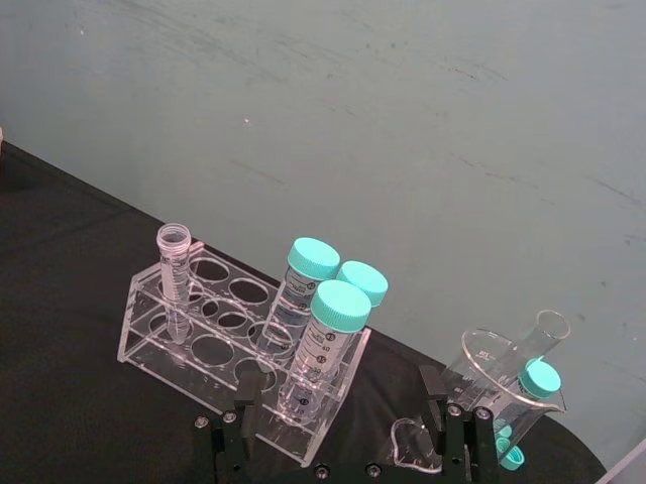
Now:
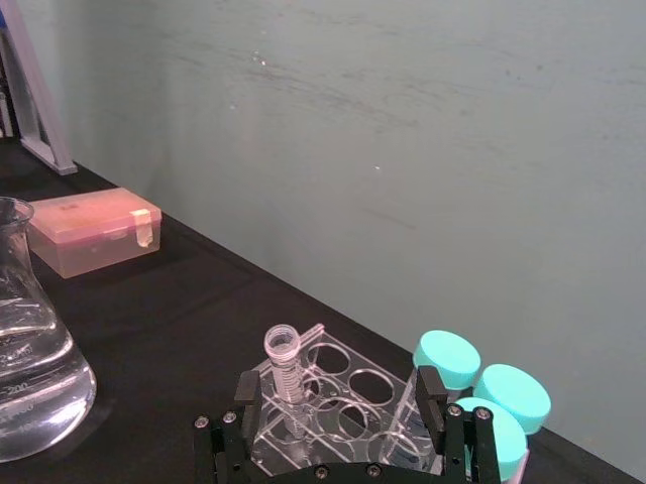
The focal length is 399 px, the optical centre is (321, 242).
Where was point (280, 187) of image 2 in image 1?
[139, 130]
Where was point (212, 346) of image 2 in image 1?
[77, 272]
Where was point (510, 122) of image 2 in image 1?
[367, 90]
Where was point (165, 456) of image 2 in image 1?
[32, 368]
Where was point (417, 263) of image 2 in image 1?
[280, 216]
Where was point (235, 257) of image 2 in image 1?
[96, 191]
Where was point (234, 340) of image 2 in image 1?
[102, 267]
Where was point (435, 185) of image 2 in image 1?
[300, 141]
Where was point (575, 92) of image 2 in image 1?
[418, 72]
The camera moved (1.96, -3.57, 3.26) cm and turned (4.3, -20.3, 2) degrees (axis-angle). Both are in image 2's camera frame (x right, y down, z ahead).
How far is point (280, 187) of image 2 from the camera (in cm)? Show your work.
In image 1: (139, 130)
Lens distortion: small
Without the rotation = (139, 130) rotated by (-4.3, 20.3, -2) degrees = (290, 174)
Disparity in y = 174 - 187 = -13 px
Pixels from centre = 174 - 242 = -68 px
Depth = (focal length * move down - pixels from centre * move ahead) / disparity = (399 * (-3.57) - (-68) * 3.26) / (-13) = (-1424.43 - (-221.68)) / (-13) = -1202.75 / (-13) = 92.5 cm
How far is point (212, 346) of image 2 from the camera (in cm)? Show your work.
In image 1: (77, 272)
Lens distortion: small
Without the rotation = (77, 272) rotated by (-4.3, 20.3, -2) degrees = (243, 302)
Disparity in y = 302 - 346 = -44 px
Pixels from centre = 302 - 242 = 60 px
Depth = (focal length * move down - pixels from centre * move ahead) / disparity = (399 * (-3.57) - 60 * 3.26) / (-44) = (-1424.43 - 195.6) / (-44) = -1620.03 / (-44) = 36.8 cm
